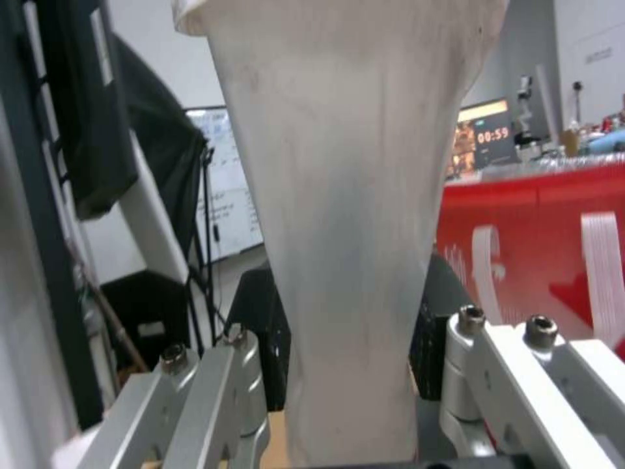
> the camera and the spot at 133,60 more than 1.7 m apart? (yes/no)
No.
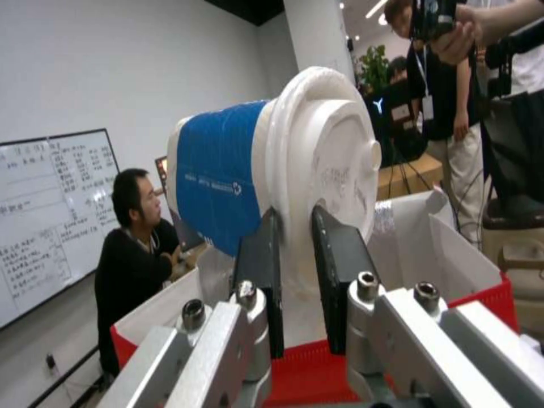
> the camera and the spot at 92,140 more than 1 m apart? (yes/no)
Yes.
